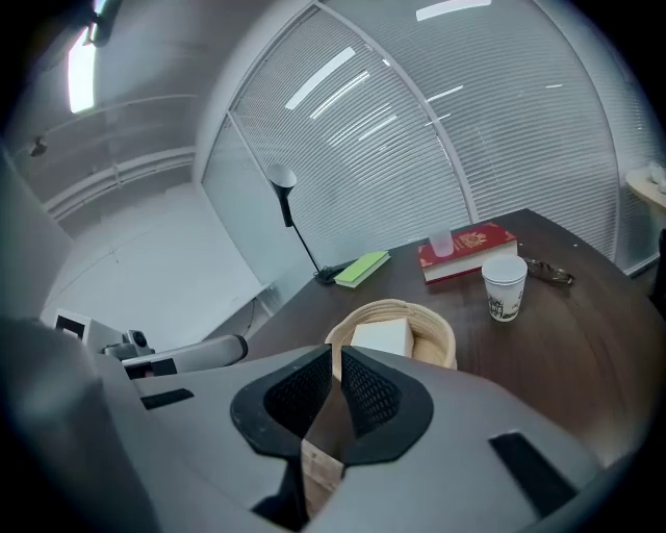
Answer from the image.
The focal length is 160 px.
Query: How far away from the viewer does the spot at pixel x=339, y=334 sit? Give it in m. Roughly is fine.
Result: 0.27 metres
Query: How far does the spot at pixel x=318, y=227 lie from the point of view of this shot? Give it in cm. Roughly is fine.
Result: 105 centimetres
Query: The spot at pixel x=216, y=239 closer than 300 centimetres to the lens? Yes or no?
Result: yes
